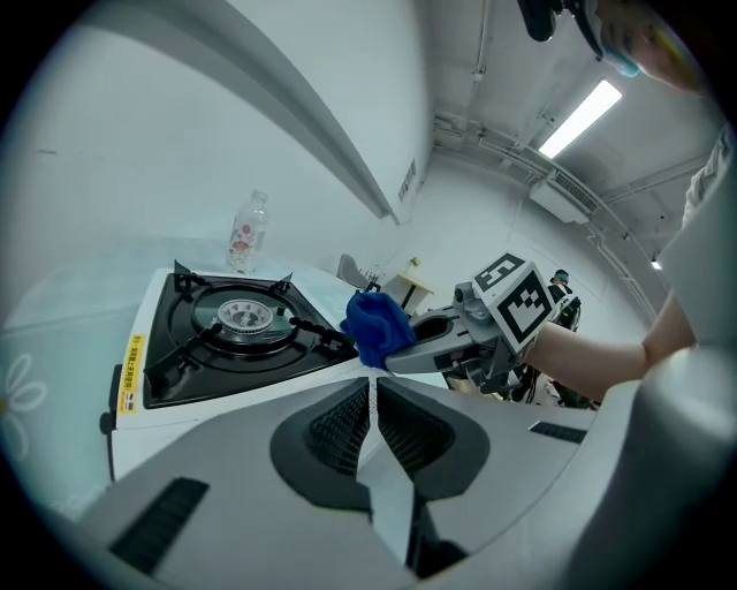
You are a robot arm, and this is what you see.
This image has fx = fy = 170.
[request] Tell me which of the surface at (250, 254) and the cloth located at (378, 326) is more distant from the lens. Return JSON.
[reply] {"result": "surface at (250, 254)"}
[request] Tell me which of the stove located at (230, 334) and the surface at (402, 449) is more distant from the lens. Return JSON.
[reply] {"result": "stove located at (230, 334)"}
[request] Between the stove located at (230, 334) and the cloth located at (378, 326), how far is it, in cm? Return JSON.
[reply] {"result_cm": 15.6}
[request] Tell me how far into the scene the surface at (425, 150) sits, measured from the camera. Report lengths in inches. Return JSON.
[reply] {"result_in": 82.6}
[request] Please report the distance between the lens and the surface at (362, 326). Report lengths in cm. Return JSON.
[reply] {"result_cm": 19.0}
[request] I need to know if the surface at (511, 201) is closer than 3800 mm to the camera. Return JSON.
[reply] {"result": true}
